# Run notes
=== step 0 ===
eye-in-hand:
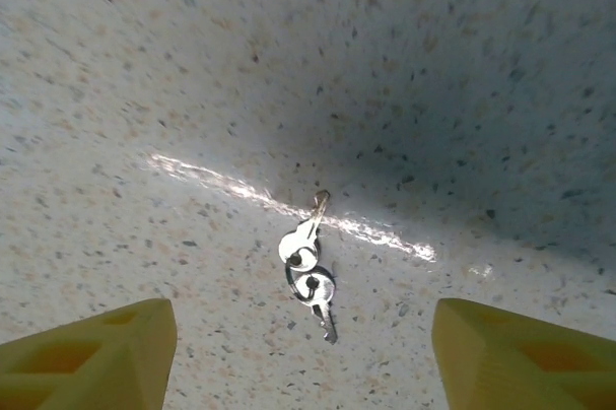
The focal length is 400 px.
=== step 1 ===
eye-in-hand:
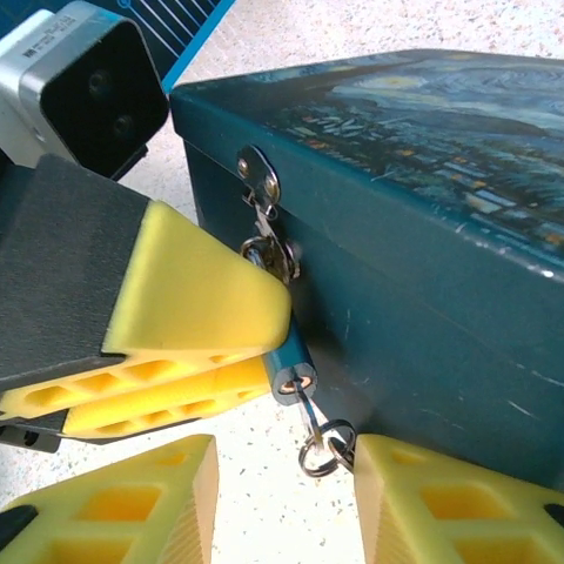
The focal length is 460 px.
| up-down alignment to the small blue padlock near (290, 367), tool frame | Up 13 millimetres |
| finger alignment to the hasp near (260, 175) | Left 6 millimetres / up 48 millimetres |
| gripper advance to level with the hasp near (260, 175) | 37 millimetres |
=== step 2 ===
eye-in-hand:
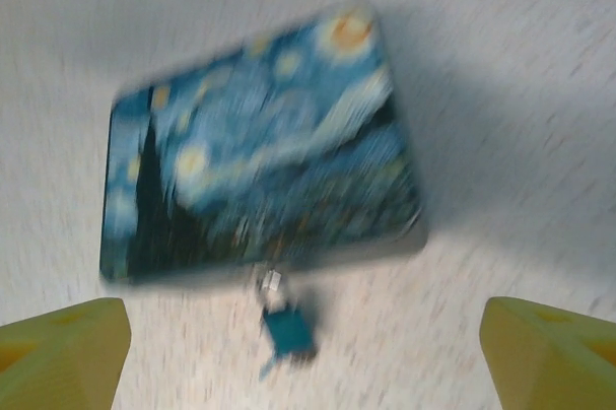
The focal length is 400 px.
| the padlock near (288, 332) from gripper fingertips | 140 millimetres |
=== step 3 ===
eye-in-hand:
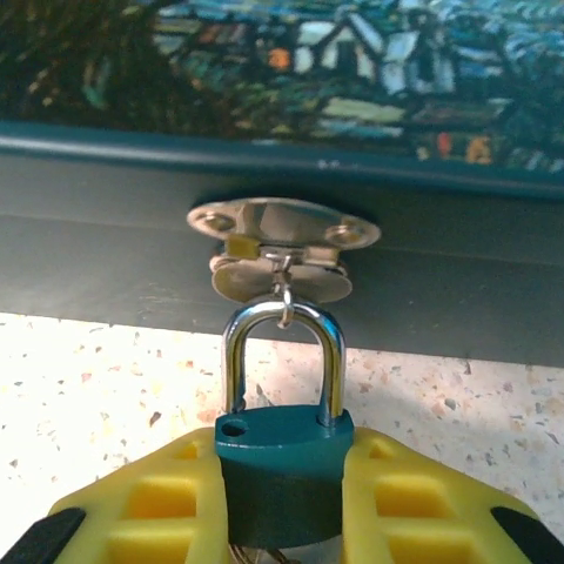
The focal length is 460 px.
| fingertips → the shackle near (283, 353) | 29 millimetres |
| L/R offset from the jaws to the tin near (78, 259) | Left 38 millimetres |
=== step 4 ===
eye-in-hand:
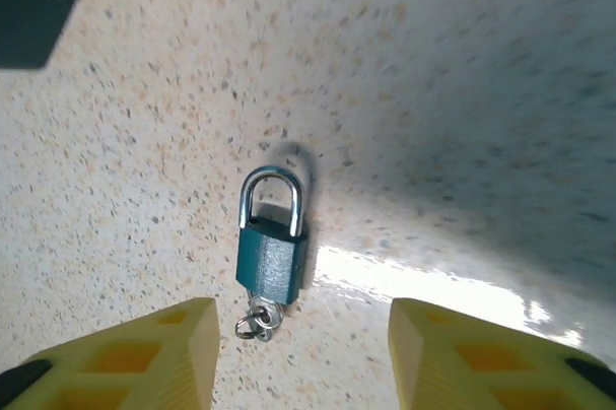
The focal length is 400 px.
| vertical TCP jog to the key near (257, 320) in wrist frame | Down 47 millimetres |
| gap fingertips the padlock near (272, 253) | 43 millimetres |
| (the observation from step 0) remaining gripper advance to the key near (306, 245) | 42 millimetres |
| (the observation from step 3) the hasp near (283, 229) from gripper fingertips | 52 millimetres |
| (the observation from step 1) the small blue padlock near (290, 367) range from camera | 99 millimetres |
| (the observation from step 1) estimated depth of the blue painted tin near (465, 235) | 61 millimetres |
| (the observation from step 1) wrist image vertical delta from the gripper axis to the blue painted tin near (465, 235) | Up 51 millimetres |
